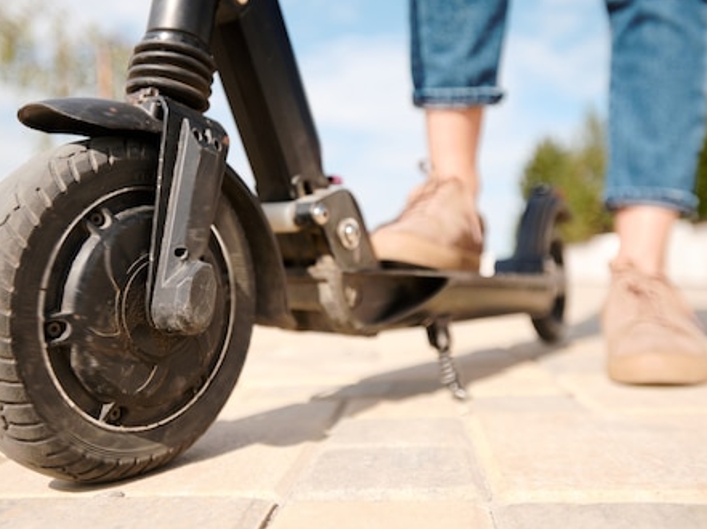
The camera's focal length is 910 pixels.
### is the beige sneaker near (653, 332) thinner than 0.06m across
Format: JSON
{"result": false}

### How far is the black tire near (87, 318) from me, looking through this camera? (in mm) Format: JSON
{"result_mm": 539}

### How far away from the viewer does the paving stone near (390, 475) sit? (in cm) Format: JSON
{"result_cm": 57}

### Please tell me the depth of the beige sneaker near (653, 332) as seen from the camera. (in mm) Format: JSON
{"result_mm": 873}

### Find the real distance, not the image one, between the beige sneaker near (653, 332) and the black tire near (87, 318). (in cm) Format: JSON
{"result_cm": 56}

